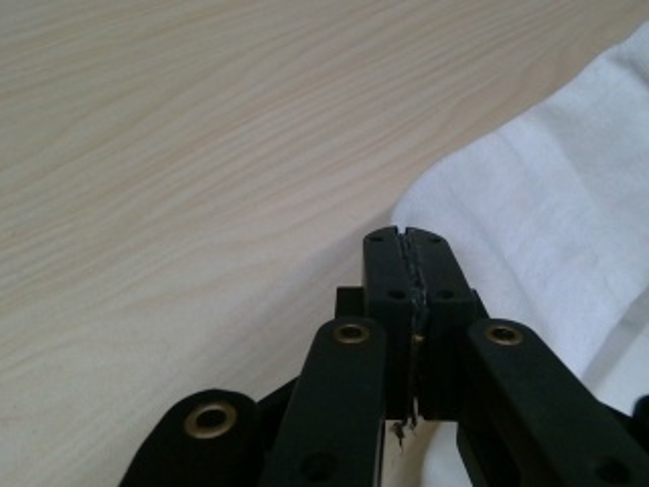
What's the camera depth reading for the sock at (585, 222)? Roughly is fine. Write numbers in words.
fourteen centimetres
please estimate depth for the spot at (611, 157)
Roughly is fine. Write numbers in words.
fifteen centimetres
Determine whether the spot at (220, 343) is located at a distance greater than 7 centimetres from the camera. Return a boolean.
true
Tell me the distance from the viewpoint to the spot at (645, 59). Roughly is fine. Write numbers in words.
fifteen centimetres
